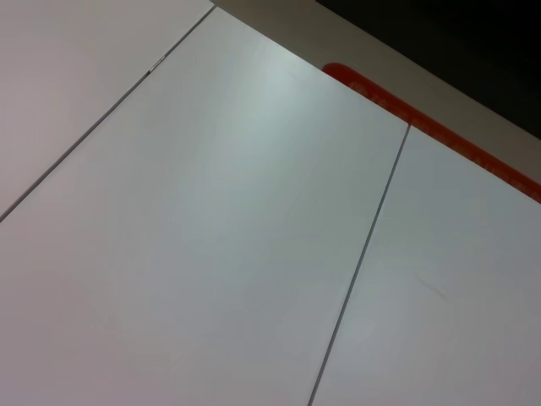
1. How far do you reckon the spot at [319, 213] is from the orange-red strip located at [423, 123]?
About 1.430 m apart.
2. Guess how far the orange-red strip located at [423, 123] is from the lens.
2.014 m.
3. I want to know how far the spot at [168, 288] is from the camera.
Maybe 0.599 m.
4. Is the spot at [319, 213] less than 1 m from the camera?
Yes
